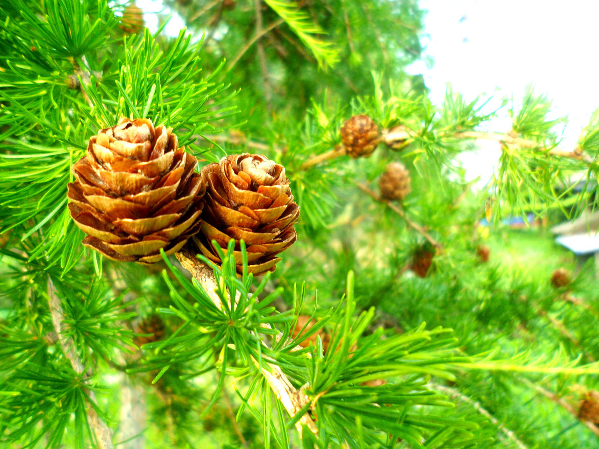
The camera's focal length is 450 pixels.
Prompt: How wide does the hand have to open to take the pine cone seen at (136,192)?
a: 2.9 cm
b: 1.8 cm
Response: a

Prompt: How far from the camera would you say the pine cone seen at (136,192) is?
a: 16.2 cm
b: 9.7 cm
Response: b

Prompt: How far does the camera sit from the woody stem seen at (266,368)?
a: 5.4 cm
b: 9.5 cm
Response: b

